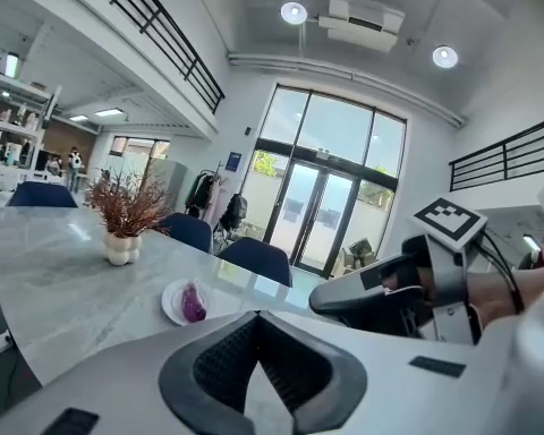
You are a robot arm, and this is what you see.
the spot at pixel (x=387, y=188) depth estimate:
3732 mm.
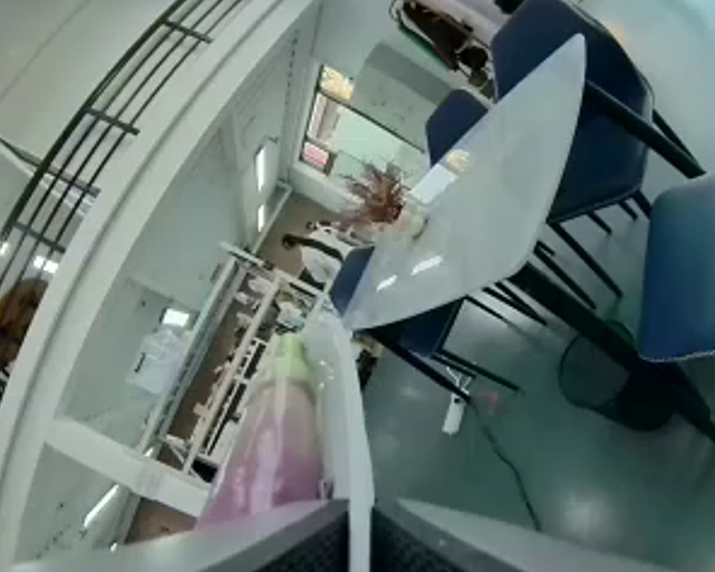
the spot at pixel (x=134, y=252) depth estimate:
2964 mm.
